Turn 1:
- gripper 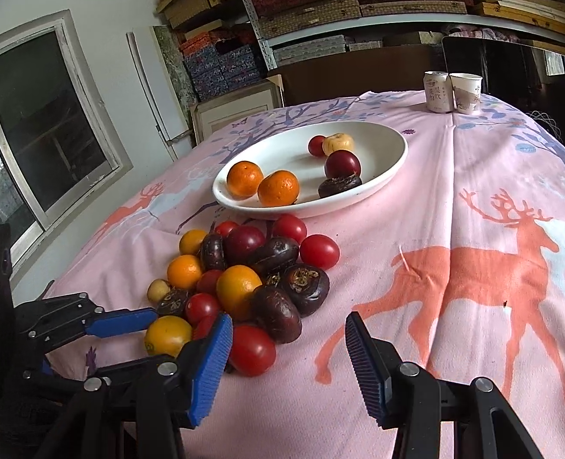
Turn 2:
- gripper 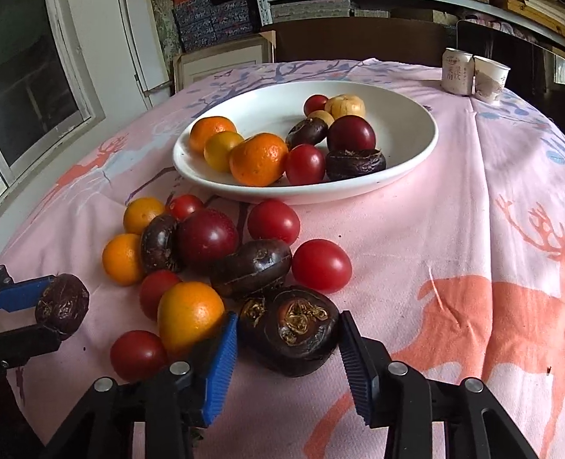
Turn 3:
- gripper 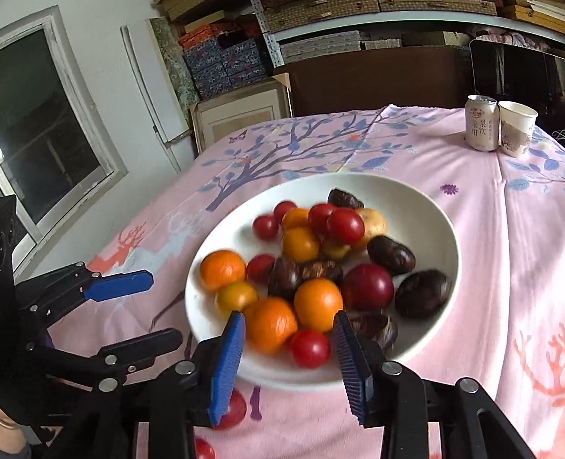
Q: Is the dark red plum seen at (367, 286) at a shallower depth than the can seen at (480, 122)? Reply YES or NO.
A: YES
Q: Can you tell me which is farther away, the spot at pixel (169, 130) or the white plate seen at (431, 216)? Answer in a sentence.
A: Looking at the spot at pixel (169, 130) and the white plate seen at (431, 216), the one further back is the spot at pixel (169, 130).
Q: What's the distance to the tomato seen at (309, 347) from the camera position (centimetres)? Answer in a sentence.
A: Judging by eye, the tomato seen at (309, 347) is 16.1cm from the camera.
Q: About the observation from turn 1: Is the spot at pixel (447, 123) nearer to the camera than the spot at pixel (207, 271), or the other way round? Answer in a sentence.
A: From the camera's viewpoint, the closer of the spot at pixel (207, 271) and the spot at pixel (447, 123) is the spot at pixel (207, 271).
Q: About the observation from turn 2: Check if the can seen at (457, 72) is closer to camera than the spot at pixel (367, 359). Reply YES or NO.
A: NO
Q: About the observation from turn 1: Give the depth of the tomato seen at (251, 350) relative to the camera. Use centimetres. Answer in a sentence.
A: The camera is separated from the tomato seen at (251, 350) by 13.9cm.
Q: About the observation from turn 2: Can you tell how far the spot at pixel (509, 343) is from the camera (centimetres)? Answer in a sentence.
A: The scene depth at the spot at pixel (509, 343) is 9.1cm.
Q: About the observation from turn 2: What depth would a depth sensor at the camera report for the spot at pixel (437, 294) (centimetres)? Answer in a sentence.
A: The distance between the lens and the spot at pixel (437, 294) is 12.5cm.
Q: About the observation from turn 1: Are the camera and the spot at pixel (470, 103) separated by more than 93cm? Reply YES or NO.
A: NO
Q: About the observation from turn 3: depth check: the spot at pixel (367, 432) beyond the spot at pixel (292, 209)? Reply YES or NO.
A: NO
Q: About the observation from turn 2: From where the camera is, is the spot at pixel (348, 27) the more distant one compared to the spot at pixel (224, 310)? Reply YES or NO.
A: YES
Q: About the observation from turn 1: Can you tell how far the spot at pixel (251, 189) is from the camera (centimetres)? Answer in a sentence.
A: The range from the camera to the spot at pixel (251, 189) is 33.3cm.
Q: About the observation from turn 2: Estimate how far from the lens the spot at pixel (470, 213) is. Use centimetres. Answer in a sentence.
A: From where the picture was taken, the spot at pixel (470, 213) is about 16.1cm away.
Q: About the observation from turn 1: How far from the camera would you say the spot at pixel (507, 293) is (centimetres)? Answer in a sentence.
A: The spot at pixel (507, 293) sits 13.2cm from the camera.
